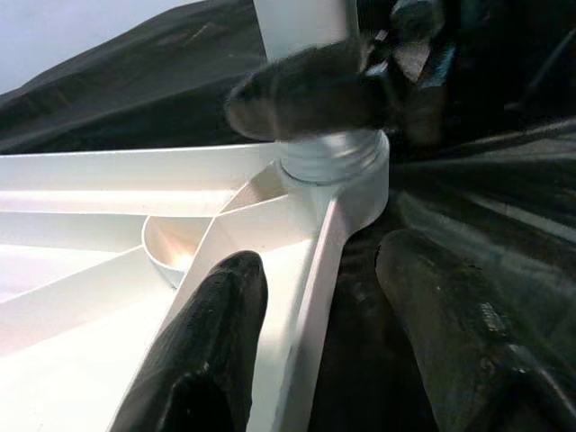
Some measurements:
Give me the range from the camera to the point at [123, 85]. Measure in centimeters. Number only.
32.0

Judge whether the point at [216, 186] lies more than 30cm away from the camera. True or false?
false

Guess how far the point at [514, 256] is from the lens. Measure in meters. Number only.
0.135

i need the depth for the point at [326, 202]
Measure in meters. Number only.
0.146

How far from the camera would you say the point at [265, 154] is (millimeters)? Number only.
173

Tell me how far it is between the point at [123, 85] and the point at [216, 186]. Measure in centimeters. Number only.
19.1

